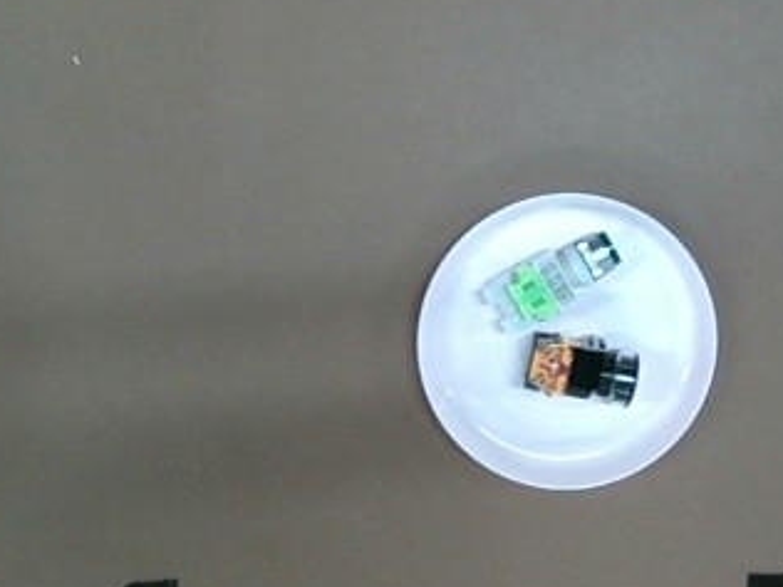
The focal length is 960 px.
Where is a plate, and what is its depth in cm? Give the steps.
Pixel: (650, 305)
Opposite edges: (462, 447), (672, 236)
Apparent size = sqrt((672 - 462)^2 + (447 - 236)^2) = 298 px
Actual size: about 18.5 cm
Depth = focal length * actual size / apparent size = 960 * 18.5 / 298 = 59.6 cm
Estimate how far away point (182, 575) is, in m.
0.607
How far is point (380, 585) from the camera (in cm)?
61.5
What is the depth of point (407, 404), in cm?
60.8
